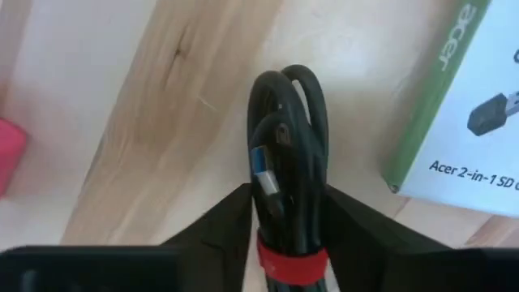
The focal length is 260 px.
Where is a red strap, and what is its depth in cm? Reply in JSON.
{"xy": [298, 271], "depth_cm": 9.1}
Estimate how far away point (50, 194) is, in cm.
11.9
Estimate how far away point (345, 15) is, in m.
0.098
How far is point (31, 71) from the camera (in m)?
0.100
